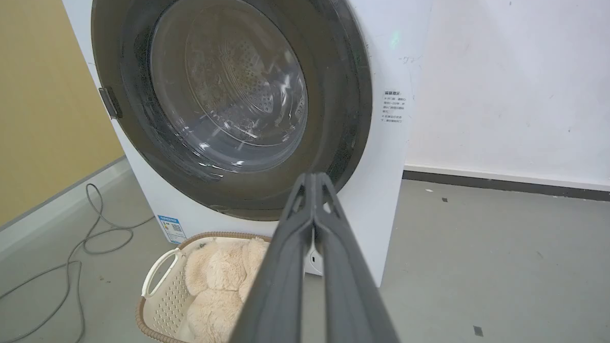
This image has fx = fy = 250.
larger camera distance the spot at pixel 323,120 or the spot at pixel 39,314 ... spot at pixel 39,314
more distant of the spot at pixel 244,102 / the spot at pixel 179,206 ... spot at pixel 179,206
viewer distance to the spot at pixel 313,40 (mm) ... 319
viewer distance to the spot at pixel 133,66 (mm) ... 443
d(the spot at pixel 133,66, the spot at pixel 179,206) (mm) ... 342
